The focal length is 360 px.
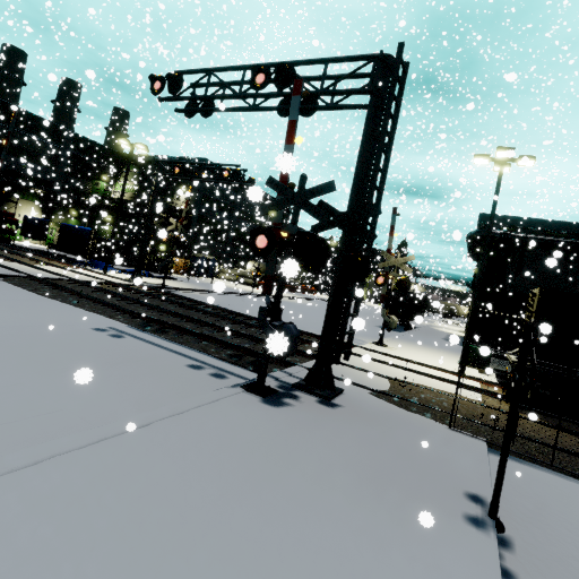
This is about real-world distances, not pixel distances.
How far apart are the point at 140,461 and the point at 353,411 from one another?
496 centimetres

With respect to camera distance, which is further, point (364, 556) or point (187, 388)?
point (187, 388)

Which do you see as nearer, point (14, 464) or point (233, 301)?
point (14, 464)

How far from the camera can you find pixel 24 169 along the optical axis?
141ft

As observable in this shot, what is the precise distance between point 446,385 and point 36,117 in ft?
171

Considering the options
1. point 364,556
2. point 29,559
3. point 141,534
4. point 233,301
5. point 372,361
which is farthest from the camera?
point 233,301

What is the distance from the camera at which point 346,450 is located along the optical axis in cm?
645

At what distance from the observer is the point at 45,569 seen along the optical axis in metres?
3.22

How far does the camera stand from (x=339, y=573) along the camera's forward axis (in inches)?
148

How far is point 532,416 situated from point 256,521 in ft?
17.4

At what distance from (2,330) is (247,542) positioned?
31.4 ft

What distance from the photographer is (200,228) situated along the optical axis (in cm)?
4788

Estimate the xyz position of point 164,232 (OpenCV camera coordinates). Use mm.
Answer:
(-2225, -1044, 6510)

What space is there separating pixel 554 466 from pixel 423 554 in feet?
17.3

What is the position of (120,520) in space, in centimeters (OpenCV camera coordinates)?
(-170, 232, 389)

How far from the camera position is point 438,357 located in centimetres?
1936

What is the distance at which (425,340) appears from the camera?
2628 cm

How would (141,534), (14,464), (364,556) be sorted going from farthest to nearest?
(14,464)
(364,556)
(141,534)

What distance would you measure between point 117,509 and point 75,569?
2.52 ft

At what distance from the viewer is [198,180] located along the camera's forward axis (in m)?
24.6

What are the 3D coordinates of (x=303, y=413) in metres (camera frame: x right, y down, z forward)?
(0.32, 2.56, 7.75)

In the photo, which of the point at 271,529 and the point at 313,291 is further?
the point at 313,291

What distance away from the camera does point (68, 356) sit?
9.09m
